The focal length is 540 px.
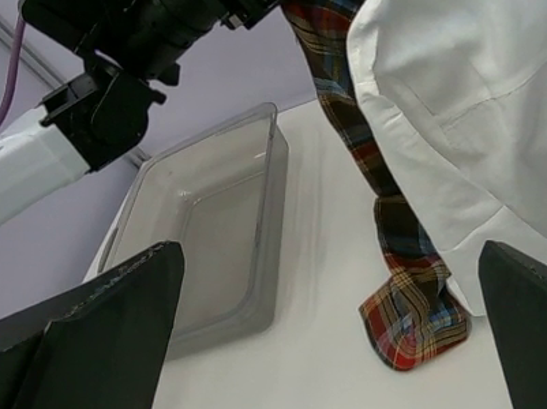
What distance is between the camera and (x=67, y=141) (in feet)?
1.424

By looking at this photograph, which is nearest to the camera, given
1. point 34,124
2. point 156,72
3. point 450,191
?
point 450,191

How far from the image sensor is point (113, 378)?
11.1 centimetres

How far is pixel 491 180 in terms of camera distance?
0.374 metres

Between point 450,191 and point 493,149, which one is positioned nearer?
point 493,149

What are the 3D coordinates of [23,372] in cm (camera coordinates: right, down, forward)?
(-3.5, 2.4, 8.1)

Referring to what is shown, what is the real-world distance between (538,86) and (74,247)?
98.9 centimetres

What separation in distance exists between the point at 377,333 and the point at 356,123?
0.789ft

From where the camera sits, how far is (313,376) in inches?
24.47

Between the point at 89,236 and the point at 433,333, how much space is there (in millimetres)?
829

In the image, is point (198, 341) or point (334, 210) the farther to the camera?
point (334, 210)

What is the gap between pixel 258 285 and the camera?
26.37 inches

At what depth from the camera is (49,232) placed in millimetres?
1083

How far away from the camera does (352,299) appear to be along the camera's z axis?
2.158 ft

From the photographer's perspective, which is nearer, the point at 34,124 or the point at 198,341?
the point at 34,124

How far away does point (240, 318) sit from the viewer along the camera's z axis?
662 millimetres

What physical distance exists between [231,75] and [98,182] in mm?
388

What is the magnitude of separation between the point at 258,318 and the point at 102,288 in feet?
1.921

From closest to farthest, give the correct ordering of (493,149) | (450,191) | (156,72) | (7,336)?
(7,336), (493,149), (450,191), (156,72)

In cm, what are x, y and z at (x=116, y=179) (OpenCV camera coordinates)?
(-34.8, -5.8, 124.1)

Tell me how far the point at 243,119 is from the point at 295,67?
0.154 m

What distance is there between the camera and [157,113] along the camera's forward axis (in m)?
1.171

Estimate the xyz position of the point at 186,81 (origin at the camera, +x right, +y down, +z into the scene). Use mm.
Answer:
(-172, -247, 1079)
